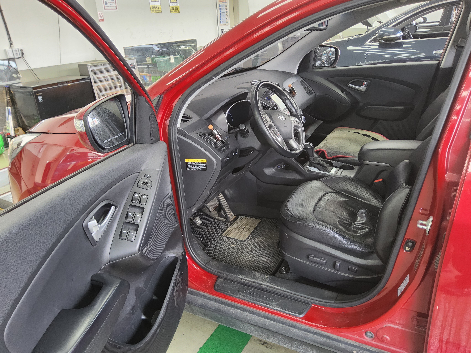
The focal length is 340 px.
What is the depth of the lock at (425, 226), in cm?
93.3
